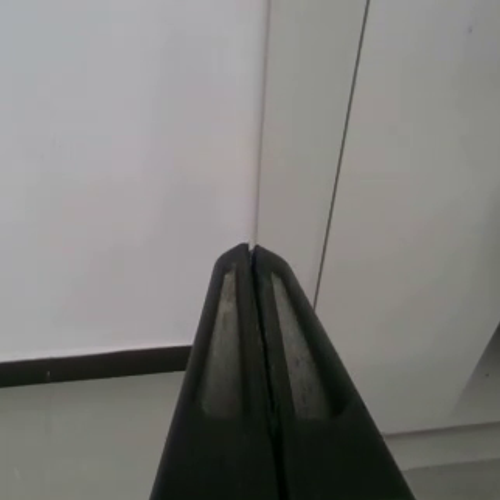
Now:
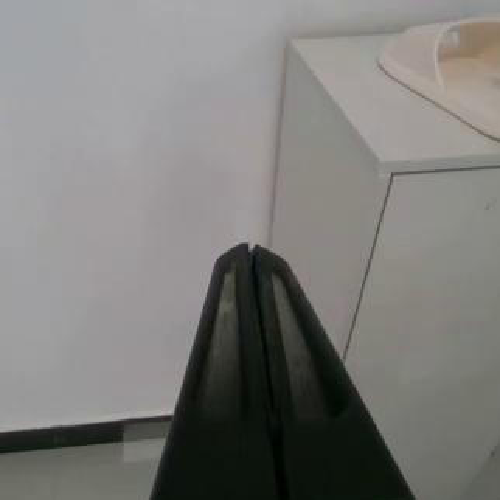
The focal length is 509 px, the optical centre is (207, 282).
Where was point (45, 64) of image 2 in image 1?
out of view
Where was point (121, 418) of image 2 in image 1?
[116, 350]
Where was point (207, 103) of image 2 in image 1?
out of view
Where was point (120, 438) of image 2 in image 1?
[114, 373]
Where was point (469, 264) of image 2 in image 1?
[444, 89]
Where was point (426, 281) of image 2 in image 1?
[401, 107]
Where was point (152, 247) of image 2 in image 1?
[141, 152]
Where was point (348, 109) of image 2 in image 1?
out of view
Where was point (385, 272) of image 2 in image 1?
[360, 90]
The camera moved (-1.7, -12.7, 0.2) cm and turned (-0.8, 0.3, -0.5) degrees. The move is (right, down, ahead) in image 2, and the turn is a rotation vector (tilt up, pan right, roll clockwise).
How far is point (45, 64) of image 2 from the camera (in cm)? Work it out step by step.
In image 1: out of view, so can't triangulate
Depth by eye ≈ 47.4 cm
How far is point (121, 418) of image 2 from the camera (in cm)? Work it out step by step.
In image 1: (116, 350)
Lens distortion: small
Without the rotation = (116, 350) rotated by (0.8, -0.3, 0.5) degrees = (113, 342)
Disparity in y = 342 - 418 = -76 px
Pixels from centre = 342 - 282 = 60 px
Depth = (focal length · move down - pixels from centre · move ahead) / disparity = (509 · (-12.7) - 60 · 0.2) / (-76) = (-6464.3 - 12) / (-76) = -6476.3 / (-76) = 85.2 cm
